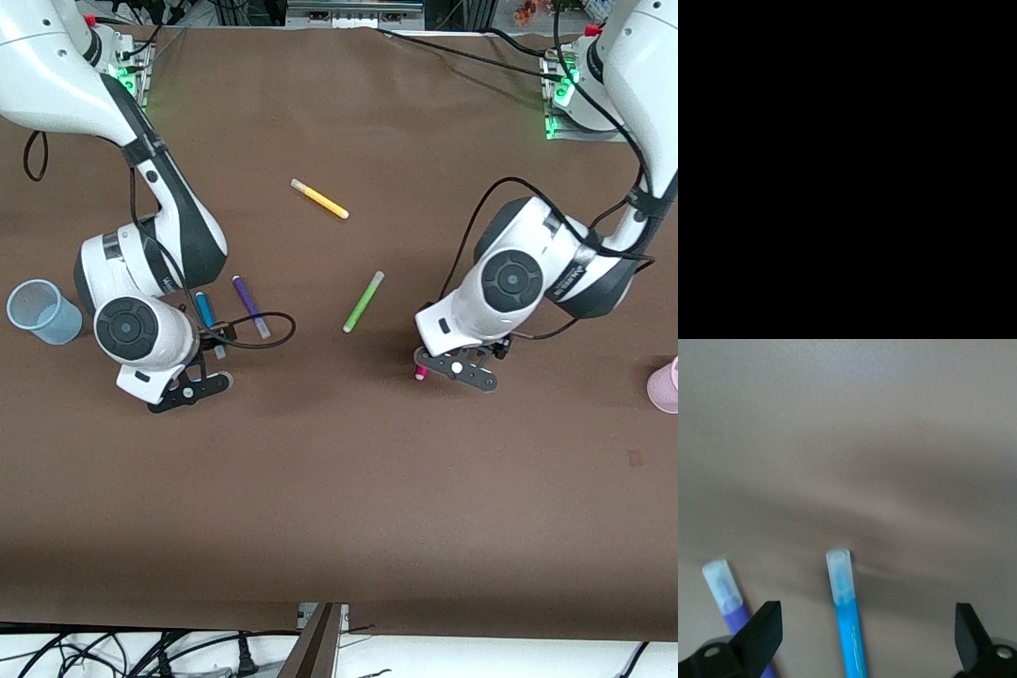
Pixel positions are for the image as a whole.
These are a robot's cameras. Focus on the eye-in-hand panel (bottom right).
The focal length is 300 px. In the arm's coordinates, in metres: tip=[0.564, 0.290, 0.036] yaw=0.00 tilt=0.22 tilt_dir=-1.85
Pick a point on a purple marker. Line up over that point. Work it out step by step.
Purple marker: pixel (730, 602)
Spot straight below the gripper: (877, 574)
Error right in the picture ≈ -0.101 m
Error up in the picture ≈ -0.019 m
Picture right, in the arm's axes = (cos(yaw), sin(yaw)) = (cos(0.00), sin(0.00)) = (1.000, 0.000)
Picture up, in the arm's axes = (-sin(yaw), cos(yaw)) = (0.000, 1.000)
Move = error right × picture right + error up × picture up = -0.101 × (1.000, 0.000) + (-0.019) × (0.000, 1.000) = (-0.101, -0.019) m
Goal = tip + move = (0.564, 0.290) + (-0.101, -0.019) = (0.463, 0.271) m
Length of the move = √((-0.101)² + (-0.019)²) = 0.103 m
Lined up already (within 0.02 m)? 0.103 ≥ 0.02, so no
